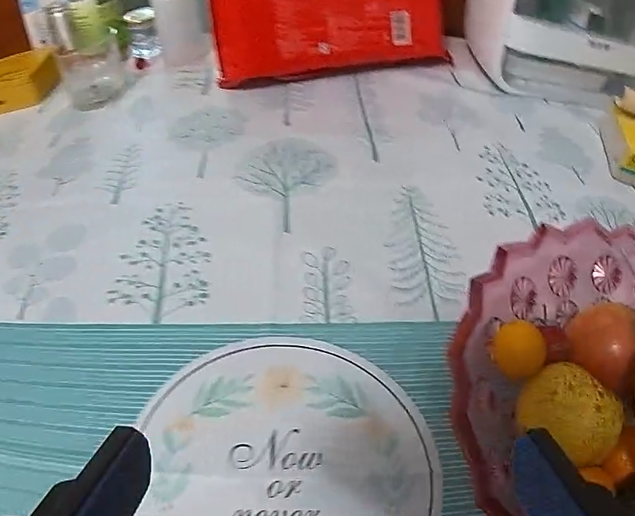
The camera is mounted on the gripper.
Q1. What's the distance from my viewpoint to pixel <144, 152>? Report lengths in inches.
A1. Roughly 18.6 in.

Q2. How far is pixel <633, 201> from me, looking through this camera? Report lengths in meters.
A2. The depth is 0.438 m.

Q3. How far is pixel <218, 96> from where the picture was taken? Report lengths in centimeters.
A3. 53.9 cm.

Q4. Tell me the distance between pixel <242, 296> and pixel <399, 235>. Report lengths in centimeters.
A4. The distance is about 14.0 cm.

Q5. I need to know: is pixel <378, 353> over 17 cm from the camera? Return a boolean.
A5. true

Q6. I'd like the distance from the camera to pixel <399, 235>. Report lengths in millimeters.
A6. I'd say 397 mm.

